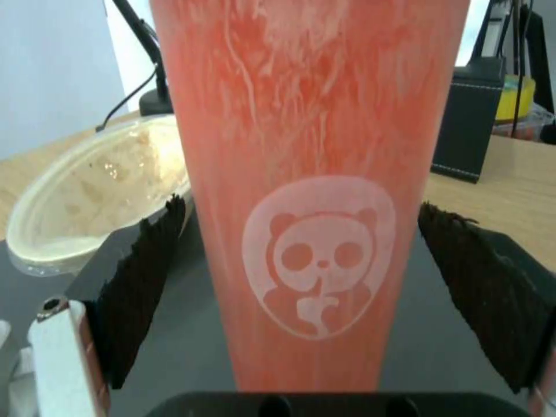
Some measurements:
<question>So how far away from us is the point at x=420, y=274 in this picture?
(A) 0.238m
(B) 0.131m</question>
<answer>(A) 0.238m</answer>
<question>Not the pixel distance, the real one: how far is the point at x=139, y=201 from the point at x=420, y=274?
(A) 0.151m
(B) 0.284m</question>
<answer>(B) 0.284m</answer>
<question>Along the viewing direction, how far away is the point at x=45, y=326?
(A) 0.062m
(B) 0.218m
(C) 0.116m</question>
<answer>(A) 0.062m</answer>
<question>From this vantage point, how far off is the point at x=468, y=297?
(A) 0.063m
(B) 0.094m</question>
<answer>(B) 0.094m</answer>
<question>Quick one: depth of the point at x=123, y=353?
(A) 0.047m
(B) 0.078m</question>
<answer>(B) 0.078m</answer>
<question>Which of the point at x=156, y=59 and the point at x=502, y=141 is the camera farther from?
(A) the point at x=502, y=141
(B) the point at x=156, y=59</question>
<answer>(B) the point at x=156, y=59</answer>
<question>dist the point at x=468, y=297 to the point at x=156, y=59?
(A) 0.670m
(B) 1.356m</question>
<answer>(A) 0.670m</answer>
